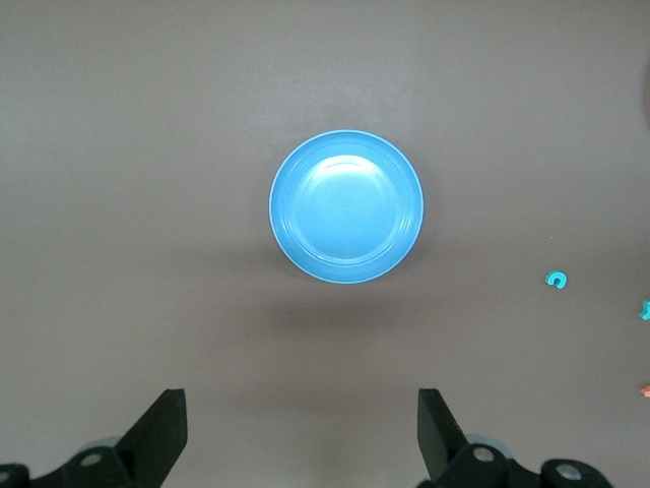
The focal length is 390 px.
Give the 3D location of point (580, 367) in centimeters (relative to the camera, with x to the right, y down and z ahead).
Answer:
(36.6, 17.3, 56.6)

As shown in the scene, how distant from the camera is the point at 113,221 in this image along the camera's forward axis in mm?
540

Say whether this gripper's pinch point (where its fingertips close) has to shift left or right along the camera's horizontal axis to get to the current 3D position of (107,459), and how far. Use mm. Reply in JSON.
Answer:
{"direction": "left", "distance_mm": 48}

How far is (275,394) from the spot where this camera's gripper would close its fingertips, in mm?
452

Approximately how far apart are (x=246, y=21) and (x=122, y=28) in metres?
0.158

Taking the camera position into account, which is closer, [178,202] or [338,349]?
[178,202]

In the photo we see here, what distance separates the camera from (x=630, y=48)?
48.3cm

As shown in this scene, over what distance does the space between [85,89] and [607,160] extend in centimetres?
68.7

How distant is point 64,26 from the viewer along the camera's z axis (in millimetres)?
494

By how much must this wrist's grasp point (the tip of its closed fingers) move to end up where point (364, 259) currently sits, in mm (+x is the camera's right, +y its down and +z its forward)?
(59, -47, 370)

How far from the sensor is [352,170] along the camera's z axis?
516 mm

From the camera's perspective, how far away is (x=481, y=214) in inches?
20.78

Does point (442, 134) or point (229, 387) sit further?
point (229, 387)

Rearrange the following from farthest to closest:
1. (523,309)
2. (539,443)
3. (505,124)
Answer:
(539,443), (523,309), (505,124)

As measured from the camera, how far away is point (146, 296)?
55.9cm

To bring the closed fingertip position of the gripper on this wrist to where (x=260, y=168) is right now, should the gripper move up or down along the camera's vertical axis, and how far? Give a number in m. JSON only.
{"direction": "up", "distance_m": 0.168}

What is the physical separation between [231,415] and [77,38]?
0.554 meters

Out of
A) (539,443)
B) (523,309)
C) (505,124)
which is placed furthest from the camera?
(539,443)

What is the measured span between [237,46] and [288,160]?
0.158 m

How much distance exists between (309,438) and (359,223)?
13.27 inches

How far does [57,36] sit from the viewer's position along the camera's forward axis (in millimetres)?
496

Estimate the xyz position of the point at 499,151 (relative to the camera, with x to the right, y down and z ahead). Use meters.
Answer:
(0.223, -0.126, 0.512)

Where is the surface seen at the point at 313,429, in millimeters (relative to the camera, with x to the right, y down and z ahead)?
(-22, 273, 593)

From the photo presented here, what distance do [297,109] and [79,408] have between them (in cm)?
54.9

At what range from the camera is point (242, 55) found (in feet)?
1.625

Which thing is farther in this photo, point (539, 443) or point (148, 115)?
point (539, 443)

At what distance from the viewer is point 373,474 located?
1.986 ft
